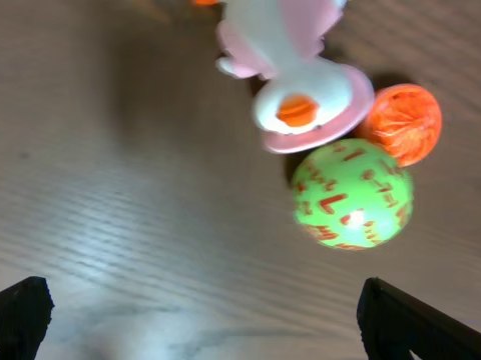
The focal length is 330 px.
Input: For reaching the green numbered ball, does the pink-and-white duck toy go up or down in the picture?
(1) down
(2) up
Output: 1
Input: Centring the pink-and-white duck toy horizontally in the frame: does it need to travel right or left?
(1) left
(2) right
Output: 1
Input: Can you tell me whether moving the gripper 4.9 in forward would leave its fingertips short of the green numbered ball?
(1) No
(2) Yes
Output: 1
Input: From the camera's view, is my hand to the right of the green numbered ball?
(1) No
(2) Yes
Output: 1
